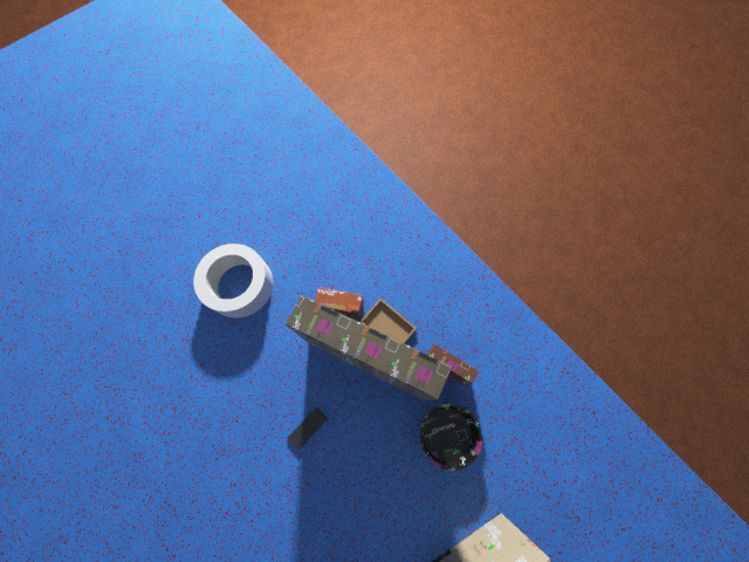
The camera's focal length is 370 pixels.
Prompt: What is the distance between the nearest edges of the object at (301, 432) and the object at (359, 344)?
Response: 8.1 cm

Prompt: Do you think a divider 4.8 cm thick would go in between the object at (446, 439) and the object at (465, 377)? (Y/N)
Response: N

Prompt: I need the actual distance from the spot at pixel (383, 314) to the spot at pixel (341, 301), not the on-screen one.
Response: 7.4 cm

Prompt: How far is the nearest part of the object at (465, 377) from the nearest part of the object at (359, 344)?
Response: 1.2 cm

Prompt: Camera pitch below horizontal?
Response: 72 degrees

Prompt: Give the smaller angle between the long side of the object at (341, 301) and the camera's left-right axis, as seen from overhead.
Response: 11 degrees

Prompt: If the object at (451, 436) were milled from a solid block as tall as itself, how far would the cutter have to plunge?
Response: 2.9 cm

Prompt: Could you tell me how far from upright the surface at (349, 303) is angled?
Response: 90 degrees

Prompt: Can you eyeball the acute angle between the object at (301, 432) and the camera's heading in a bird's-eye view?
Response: 45 degrees

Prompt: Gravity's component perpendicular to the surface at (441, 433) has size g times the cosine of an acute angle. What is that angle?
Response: 0 degrees

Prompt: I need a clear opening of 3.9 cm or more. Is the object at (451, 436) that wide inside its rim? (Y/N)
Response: Y

